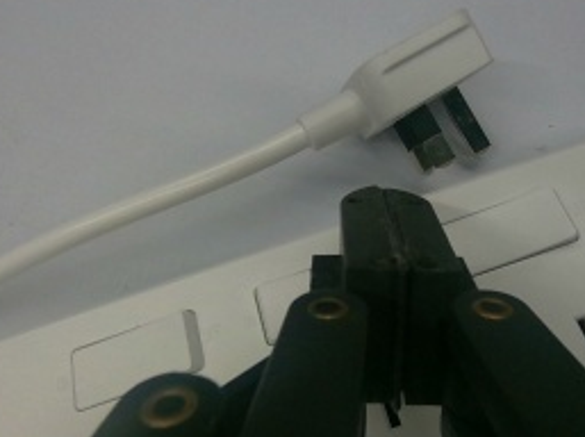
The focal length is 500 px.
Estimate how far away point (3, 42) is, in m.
0.193
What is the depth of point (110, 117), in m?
0.171
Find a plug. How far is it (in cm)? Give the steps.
Location: (415, 73)
Edge pixels: (376, 55), (436, 165)
Span in the image = √((436 - 376)² + (165 - 55)²) = 125 px
Physical span ≈ 3.3 cm
Distance from the camera = focal length · physical span / span in the image = 500 · 3.3 / 125 = 13.2 cm
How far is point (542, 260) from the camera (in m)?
0.108
